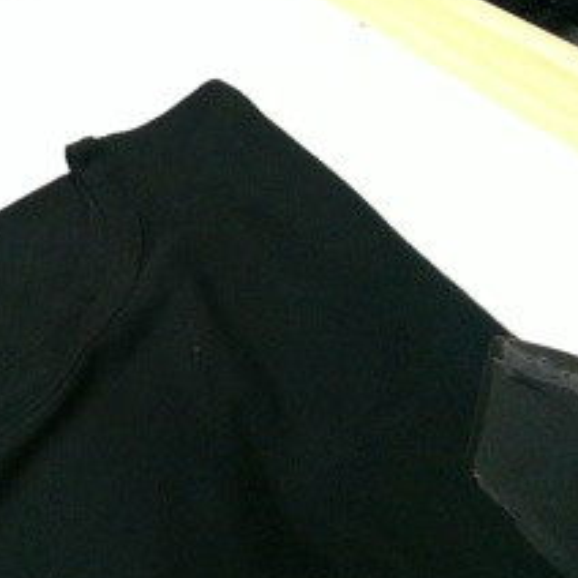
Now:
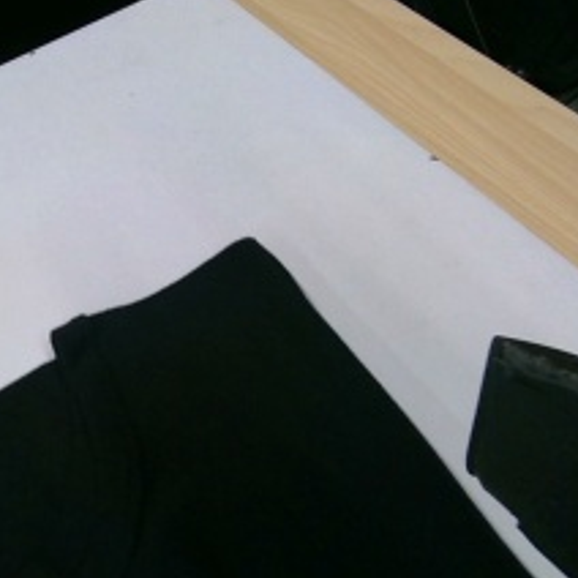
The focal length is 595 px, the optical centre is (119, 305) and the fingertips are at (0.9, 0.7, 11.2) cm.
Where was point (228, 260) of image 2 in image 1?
[204, 97]
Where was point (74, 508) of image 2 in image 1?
[89, 261]
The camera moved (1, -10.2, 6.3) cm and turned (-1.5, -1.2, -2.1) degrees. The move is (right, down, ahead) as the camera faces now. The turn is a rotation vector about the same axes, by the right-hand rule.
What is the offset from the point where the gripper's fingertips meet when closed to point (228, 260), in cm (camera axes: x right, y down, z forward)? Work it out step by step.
In image 1: (204, 97)
Lens distortion: small
Corrected for the turn = (204, 97) rotated by (1.5, 1.2, 2.1) degrees = (226, 82)
Disparity in y = 82 − 260 = -178 px
Pixels from centre = 82 − 305 = -223 px
Depth = (focal length × move down − pixels from centre × move ahead) ÷ disparity = (595 × (-10.2) − (-223) × 6.3) ÷ (-178) = (-6069 − (-1404.9)) ÷ (-178) = -4664.1 ÷ (-178) = 26.2 cm
Right of the camera = (x − centre x) × depth ÷ focal length = (228 − 119) × 26.2 ÷ 595 = 4.8 cm
Down from the camera = (y − centre y) × depth ÷ focal length = (260 − 305) × 26.2 ÷ 595 = -2.0 cm
From the fingertips = (right, down, depth) − fingertips = (4.8, -2.0, 26.2) − (0.9, 0.7, 11.2) = (3.9, -2.7, 15.0) cm
Between the fingers? no
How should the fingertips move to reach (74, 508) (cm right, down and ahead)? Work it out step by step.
In image 1: (89, 261)
Lens distortion: small
Corrected for the turn = (89, 261) rotated by (1.5, 1.2, 2.1) degrees = (103, 245)
Disparity in y = 245 − 508 = -263 px
Pixels from centre = 245 − 305 = -60 px
Depth = (focal length × move down − pixels from centre × move ahead) ÷ disparity = (595 × (-10.2) − (-60) × 6.3) ÷ (-263) = (-6069 − (-378)) ÷ (-263) = -5691 ÷ (-263) = 21.6 cm
Right of the camera = (x − centre x) × depth ÷ focal length = (74 − 119) × 21.6 ÷ 595 = -1.6 cm
Down from the camera = (y − centre y) × depth ÷ focal length = (508 − 305) × 21.6 ÷ 595 = 7.4 cm
From the fingertips = (right, down, depth) − fingertips = (-1.6, 7.4, 21.6) − (0.9, 0.7, 11.2) = (-2.5, 6.7, 10.4) cm
Between the fingers? no
